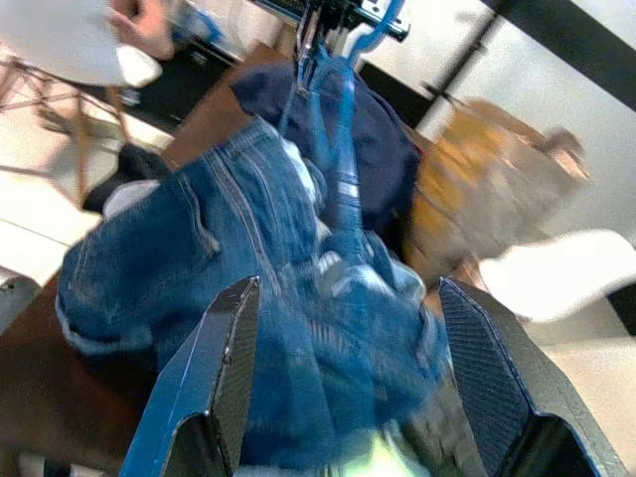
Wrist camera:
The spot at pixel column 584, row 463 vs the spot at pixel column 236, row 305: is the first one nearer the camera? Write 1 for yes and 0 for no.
1
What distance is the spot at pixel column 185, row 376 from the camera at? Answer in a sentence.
The spot at pixel column 185, row 376 is at a depth of 7.6cm.
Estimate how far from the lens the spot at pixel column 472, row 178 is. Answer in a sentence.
The z-distance from the camera to the spot at pixel column 472, row 178 is 57.2cm.
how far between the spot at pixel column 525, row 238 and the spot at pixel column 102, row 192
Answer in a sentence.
From the spot at pixel column 525, row 238 to the spot at pixel column 102, row 192 it is 56.1cm.
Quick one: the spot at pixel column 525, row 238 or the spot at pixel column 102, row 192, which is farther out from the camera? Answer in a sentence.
Between the spot at pixel column 525, row 238 and the spot at pixel column 102, row 192, the one that lies farther from the camera is the spot at pixel column 525, row 238.
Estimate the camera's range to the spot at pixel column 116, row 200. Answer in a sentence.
The distance between the lens and the spot at pixel column 116, row 200 is 43.2cm.
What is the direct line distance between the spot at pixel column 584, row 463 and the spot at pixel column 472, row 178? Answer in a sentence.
The actual distance between the spot at pixel column 584, row 463 and the spot at pixel column 472, row 178 is close to 55.4cm.
